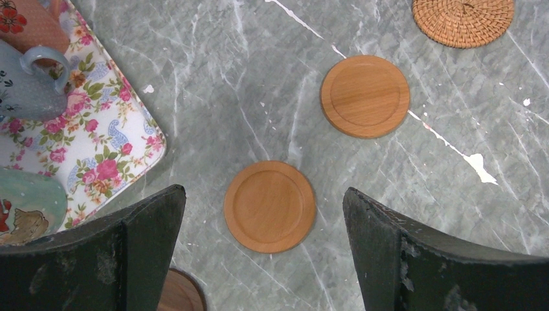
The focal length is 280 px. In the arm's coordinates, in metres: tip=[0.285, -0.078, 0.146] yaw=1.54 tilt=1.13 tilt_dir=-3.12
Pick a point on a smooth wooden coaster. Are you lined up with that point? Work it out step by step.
Smooth wooden coaster: pixel (270, 207)
Spot straight below the gripper: (284, 206)
Gap right in the picture ~ -0.014 m
Gap up in the picture ~ 0.000 m
Picture right, in the arm's axes = (cos(yaw), sin(yaw)) = (cos(1.54), sin(1.54)) = (0.031, 1.000)
Picture up, in the arm's axes = (-sin(yaw), cos(yaw)) = (-1.000, 0.031)
Move = gap right * picture right + gap up * picture up = -0.014 * (0.031, 1.000) + 0.000 * (-1.000, 0.031) = (0.000, -0.014) m
Target = tip + move = (0.285, -0.078) + (0.000, -0.014) = (0.285, -0.092) m
Distance to move = sqrt(0.000**2 + (-0.014)**2) = 0.014 m
Lined up (within 0.02 m)? 0.014 < 0.02, so yes
